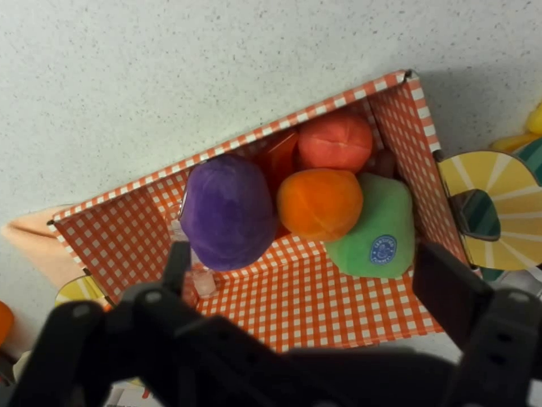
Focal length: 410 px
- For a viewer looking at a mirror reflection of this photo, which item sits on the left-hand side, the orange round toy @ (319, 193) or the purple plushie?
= the orange round toy
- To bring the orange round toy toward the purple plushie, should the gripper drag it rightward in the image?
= no
